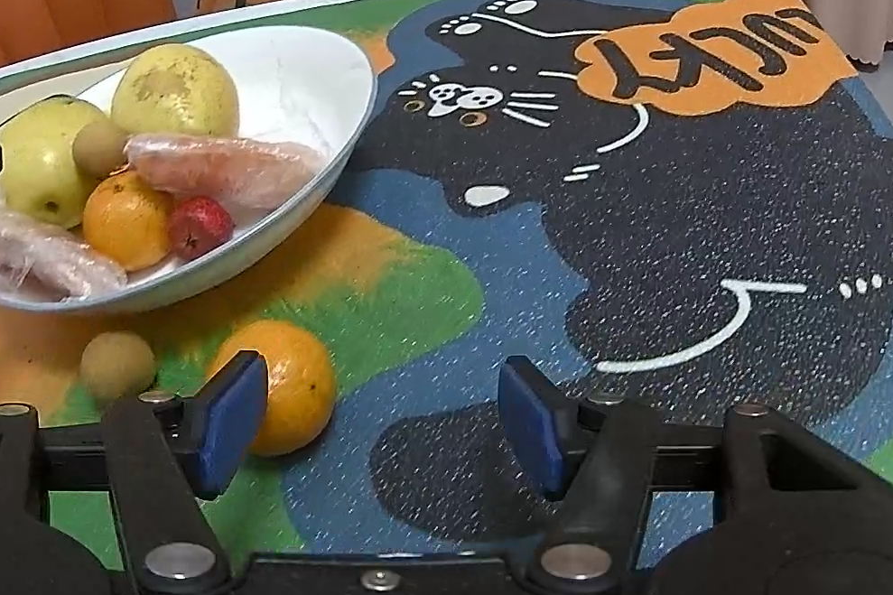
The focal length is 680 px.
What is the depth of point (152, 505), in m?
0.066
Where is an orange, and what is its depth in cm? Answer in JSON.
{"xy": [302, 376], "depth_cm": 18.0}
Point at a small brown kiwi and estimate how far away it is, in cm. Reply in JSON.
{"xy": [97, 149], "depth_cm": 27.0}
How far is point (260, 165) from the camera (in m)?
0.252
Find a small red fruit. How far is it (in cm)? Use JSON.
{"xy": [202, 226], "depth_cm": 25.0}
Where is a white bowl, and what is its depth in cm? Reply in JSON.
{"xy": [307, 83], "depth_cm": 32.5}
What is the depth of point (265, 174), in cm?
25.4
